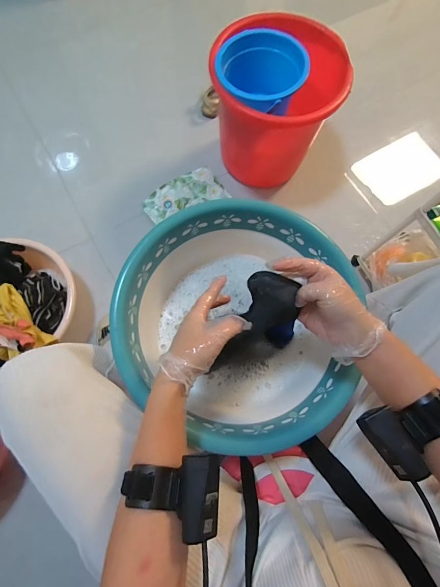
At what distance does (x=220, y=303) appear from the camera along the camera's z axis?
0.437 m

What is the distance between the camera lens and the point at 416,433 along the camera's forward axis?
0.305 meters

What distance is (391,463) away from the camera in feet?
1.004

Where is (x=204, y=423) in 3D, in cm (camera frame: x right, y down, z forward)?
(-2.1, 18.3, 42.5)

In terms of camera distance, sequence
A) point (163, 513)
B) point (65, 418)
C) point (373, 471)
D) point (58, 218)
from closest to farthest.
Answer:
point (163, 513) < point (65, 418) < point (373, 471) < point (58, 218)

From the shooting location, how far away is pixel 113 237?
2.953 ft

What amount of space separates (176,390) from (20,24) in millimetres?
1839

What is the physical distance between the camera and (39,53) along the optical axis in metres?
1.430

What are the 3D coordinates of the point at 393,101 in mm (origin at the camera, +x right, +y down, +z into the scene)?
(637, -706, 1109)

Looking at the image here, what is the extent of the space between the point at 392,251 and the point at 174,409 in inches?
28.22

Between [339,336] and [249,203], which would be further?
[249,203]

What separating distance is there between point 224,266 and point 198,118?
703mm

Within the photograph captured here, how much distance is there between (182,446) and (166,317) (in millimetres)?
264

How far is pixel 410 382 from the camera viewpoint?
314 millimetres

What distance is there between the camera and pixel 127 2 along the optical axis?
4.714 ft

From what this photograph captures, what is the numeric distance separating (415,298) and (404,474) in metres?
0.257

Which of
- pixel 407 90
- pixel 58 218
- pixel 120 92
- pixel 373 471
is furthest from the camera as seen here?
pixel 120 92

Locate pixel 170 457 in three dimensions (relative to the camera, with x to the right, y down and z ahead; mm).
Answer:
(-50, 166, 306)

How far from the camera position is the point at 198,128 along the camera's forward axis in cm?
102.8

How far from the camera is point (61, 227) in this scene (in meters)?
0.883

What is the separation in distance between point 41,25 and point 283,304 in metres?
1.819

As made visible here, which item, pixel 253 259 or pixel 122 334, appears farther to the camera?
pixel 253 259

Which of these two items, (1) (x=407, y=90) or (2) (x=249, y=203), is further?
(1) (x=407, y=90)
